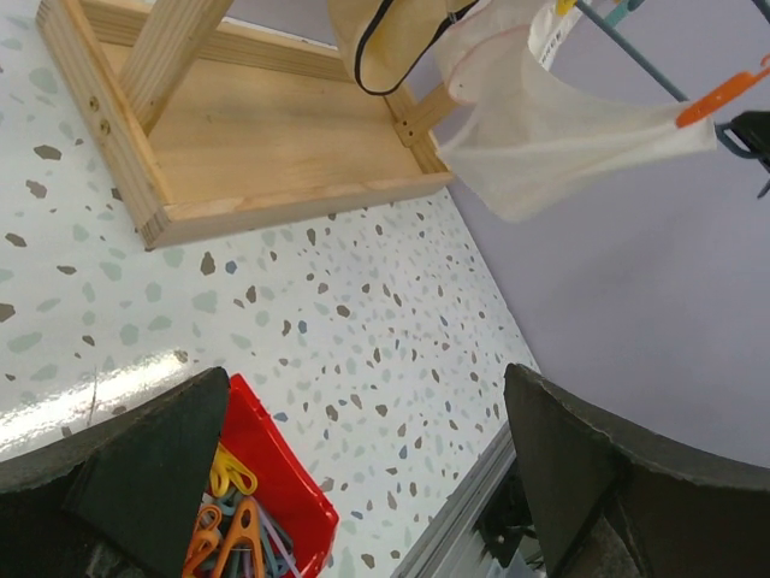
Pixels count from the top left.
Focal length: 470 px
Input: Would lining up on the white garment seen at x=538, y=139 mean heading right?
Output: Yes
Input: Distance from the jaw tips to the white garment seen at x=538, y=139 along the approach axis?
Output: 31.9 cm
